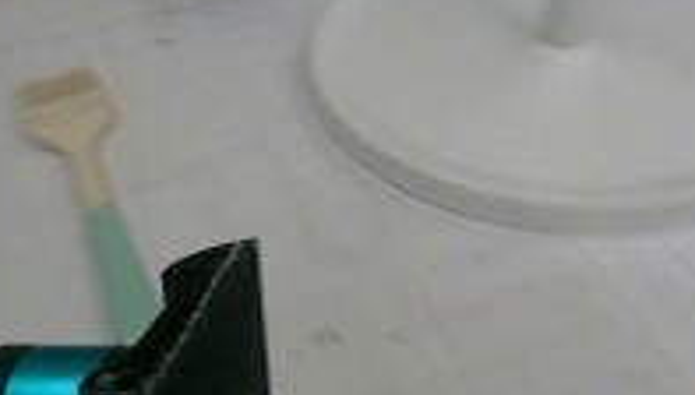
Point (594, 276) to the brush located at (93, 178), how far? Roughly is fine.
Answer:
17 cm
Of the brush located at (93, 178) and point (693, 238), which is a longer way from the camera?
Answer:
the brush located at (93, 178)
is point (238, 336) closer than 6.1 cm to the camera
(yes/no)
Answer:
no
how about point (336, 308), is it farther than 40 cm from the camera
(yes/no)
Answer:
no
